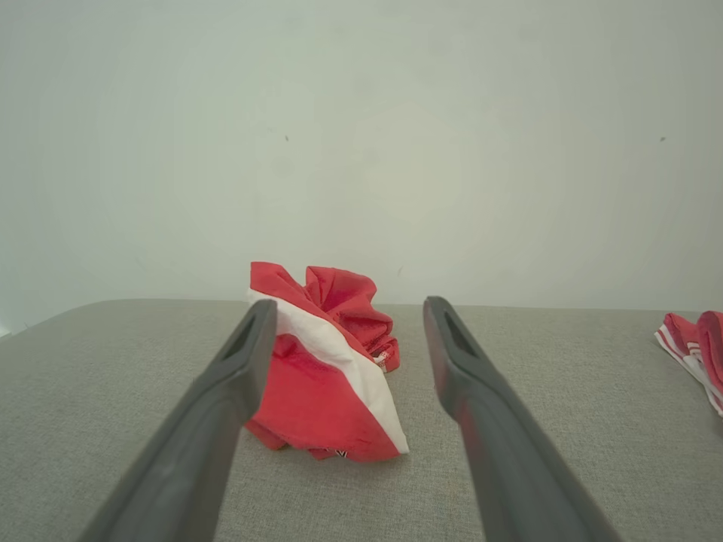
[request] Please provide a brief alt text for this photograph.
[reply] Two grey gripper fingers face a crumpled red and white cloth on a grey surface, with another red and white cloth at the right edge.
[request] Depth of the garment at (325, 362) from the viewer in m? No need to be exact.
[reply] 0.25
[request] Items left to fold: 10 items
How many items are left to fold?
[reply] There are 10 items left to fold.
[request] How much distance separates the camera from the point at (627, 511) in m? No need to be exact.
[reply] 0.20
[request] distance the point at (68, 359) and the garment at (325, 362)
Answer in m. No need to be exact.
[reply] 0.38
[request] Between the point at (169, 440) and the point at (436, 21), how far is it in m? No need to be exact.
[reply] 0.64
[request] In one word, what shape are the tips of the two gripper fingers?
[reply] Rounded
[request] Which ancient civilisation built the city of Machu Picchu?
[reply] The Inca civilisation
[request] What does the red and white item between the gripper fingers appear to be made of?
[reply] Woven fabric
